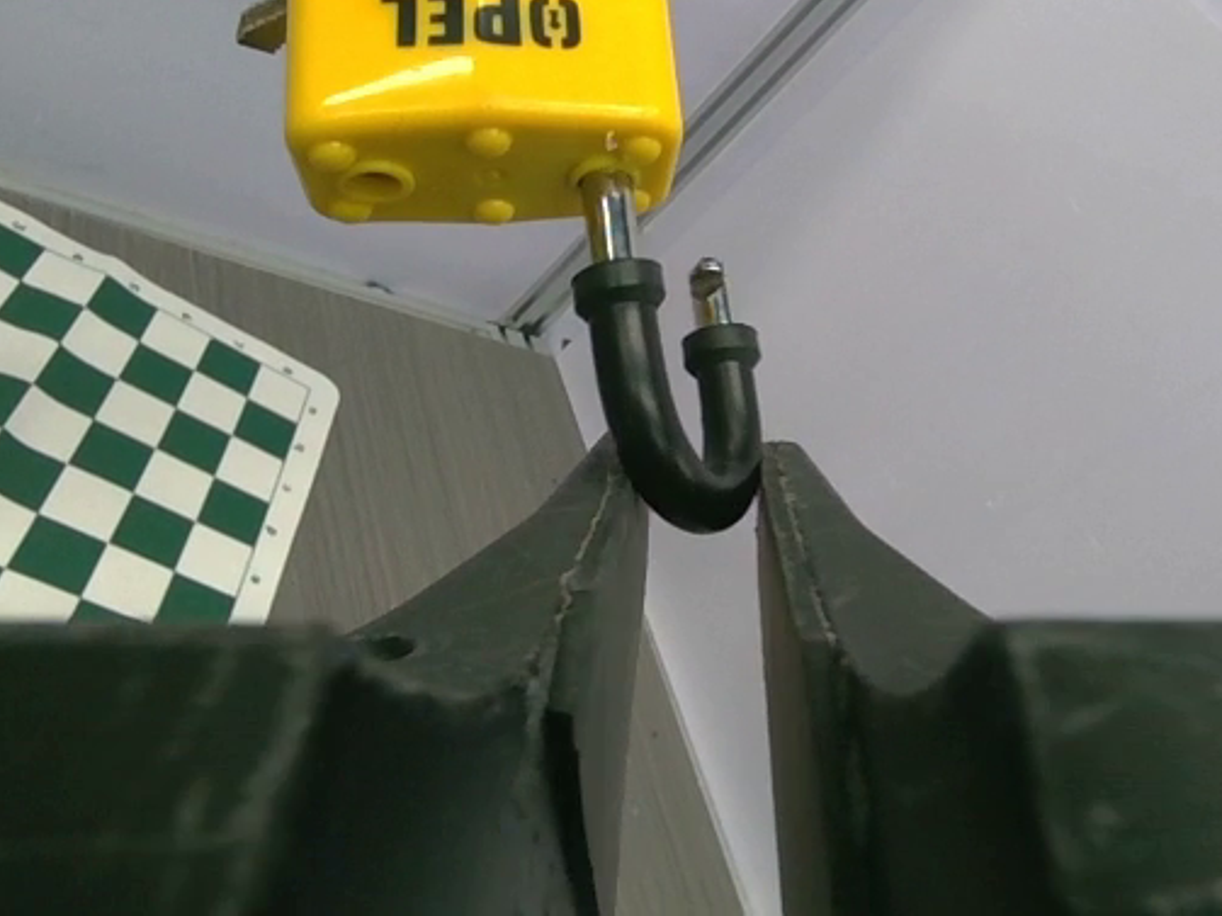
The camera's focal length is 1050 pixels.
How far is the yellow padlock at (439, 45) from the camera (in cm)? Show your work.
Actual size: about 4.3 cm
Edge pixels: (285, 50), (669, 40)
Size in the image = sqrt((669 - 285)^2 + (50 - 40)^2) = 384 px
Distance from the camera = focal length * actual size / size in the image = 1050 * 4.3 / 384 = 11.8 cm
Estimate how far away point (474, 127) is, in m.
0.116
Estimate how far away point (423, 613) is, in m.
0.083
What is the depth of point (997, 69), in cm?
78.3
